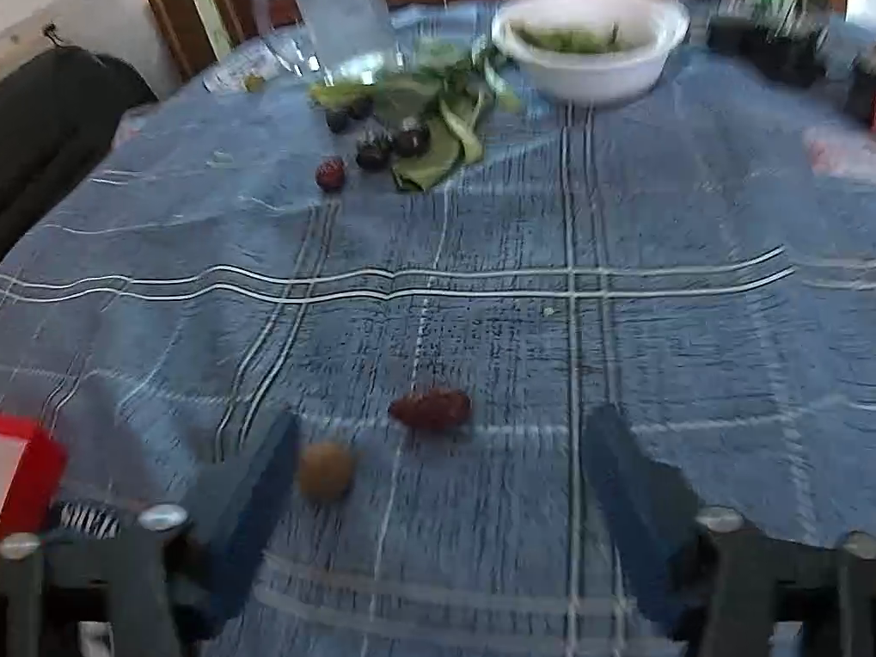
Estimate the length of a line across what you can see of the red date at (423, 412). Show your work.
True span ≈ 3.3 cm
Edge pixels: (388, 412), (472, 412)
Span in the image = 472 - 388 = 84 px
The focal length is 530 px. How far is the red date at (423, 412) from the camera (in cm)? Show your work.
Distance from the camera = focal length × true span / span in the image = 530 × 3.3 / 84 = 20.8 cm
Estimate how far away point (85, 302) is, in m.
0.323
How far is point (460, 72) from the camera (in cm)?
40.9
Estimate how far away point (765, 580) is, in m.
0.055
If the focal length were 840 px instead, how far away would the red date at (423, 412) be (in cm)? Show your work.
Distance from the camera = focal length × true span / span in the image = 840 × 3.3 / 84 = 33.0 cm
